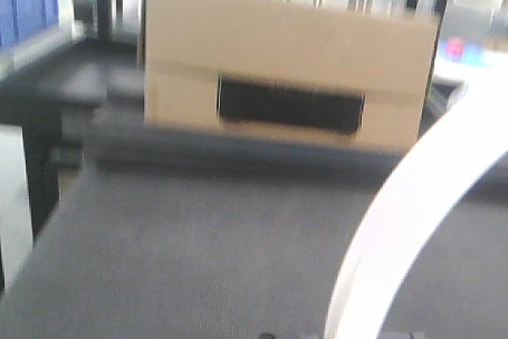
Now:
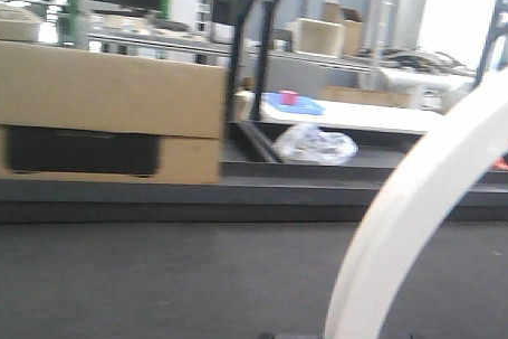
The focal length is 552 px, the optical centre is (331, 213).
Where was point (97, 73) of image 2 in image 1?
[312, 25]
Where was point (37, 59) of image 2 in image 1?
[256, 9]
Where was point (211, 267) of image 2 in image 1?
hidden
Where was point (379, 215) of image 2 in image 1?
moved
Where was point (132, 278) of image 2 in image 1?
[337, 239]
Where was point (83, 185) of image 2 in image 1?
[287, 138]
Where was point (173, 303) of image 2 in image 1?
hidden
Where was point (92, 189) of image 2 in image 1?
[295, 143]
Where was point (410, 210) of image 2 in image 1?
moved
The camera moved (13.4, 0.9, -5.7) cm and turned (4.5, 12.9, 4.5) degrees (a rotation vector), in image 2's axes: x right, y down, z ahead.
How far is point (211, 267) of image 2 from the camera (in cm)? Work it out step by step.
In image 1: hidden, so can't triangulate
Estimated depth: about 88.3 cm
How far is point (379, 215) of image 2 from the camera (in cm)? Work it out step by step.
In image 1: it moved, so can't triangulate
Estimated depth: about 10.0 cm
